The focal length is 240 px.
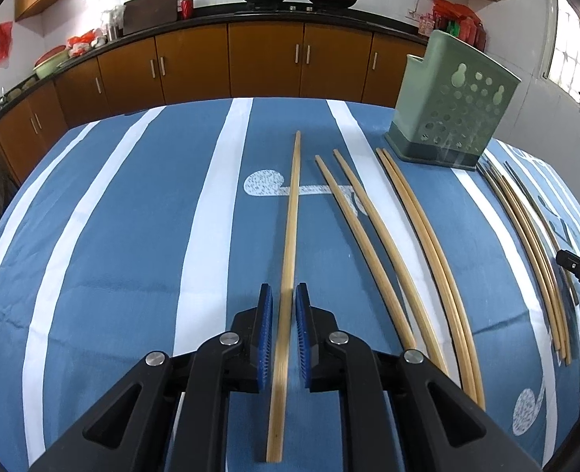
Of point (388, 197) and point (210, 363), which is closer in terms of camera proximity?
point (210, 363)

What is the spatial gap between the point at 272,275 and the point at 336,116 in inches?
9.02

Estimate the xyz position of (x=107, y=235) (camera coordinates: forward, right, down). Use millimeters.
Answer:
(144, -136, 0)

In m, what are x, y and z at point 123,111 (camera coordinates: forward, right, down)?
(1.016, -0.957, -0.712)

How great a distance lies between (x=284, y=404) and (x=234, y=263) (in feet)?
0.271

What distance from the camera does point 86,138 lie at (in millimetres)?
235

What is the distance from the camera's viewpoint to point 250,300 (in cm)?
12.6

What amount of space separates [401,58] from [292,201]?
56.30 inches

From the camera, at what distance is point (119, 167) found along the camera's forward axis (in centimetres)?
19.4

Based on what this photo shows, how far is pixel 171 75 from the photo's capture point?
94.3 cm

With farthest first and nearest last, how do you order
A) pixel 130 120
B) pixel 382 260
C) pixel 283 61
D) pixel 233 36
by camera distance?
pixel 283 61
pixel 233 36
pixel 130 120
pixel 382 260

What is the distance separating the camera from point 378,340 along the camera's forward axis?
0.378ft

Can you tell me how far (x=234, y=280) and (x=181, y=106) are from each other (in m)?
0.276

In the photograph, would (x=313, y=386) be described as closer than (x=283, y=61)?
Yes

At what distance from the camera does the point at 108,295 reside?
117 millimetres

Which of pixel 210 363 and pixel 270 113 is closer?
pixel 210 363

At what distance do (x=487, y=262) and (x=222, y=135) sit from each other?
0.274 m

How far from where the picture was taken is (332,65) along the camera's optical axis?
1040 millimetres

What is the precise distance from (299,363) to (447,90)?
9.53 inches

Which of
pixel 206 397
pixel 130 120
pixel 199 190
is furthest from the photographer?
pixel 130 120

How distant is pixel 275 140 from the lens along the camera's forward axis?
226mm

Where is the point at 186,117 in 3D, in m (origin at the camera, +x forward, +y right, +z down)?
(0.255, -0.128, -0.146)

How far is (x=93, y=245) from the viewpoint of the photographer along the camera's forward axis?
5.38 inches
